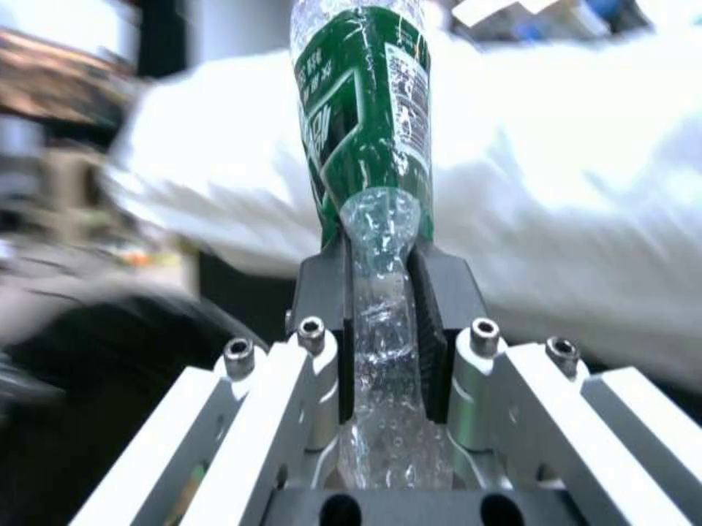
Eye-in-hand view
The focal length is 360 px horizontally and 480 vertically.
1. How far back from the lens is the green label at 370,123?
4.8 in
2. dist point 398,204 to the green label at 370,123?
0.9 in
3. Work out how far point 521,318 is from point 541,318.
0.7 in
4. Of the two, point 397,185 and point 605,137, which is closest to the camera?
Point 397,185
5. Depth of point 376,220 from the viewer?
4.7 in
